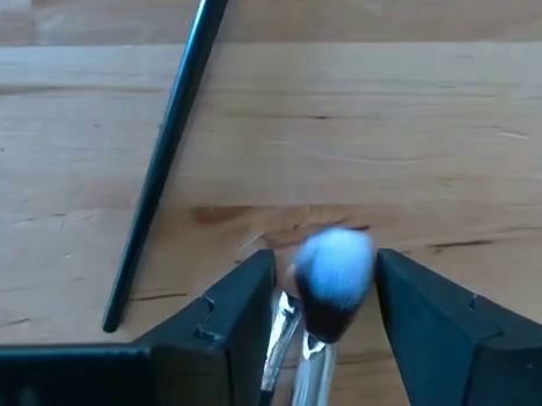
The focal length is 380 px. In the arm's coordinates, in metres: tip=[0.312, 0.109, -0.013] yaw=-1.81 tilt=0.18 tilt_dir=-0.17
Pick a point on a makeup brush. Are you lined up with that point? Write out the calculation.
Makeup brush: at (332, 261)
Spot straight below the gripper: (331, 263)
Error right in the image: about 0.000 m
Error up in the image: about 0.003 m
Image right, in the arm's axes = (cos(yaw), sin(yaw)) = (cos(-1.81), sin(-1.81)) = (-0.237, -0.972)
Image up, in the arm's axes = (-sin(yaw), cos(yaw)) = (0.972, -0.237)
Move = error right * image right + error up * image up = 0.000 * (-0.237, -0.972) + 0.003 * (0.972, -0.237) = (0.003, -0.001) m
Target = tip + move = (0.312, 0.109) + (0.003, -0.001) = (0.315, 0.108) m
Length of the move = sqrt(0.003^2 + (-0.001)^2) = 0.003 m
Lined up (within 0.02 m)? 0.003 < 0.02, so yes
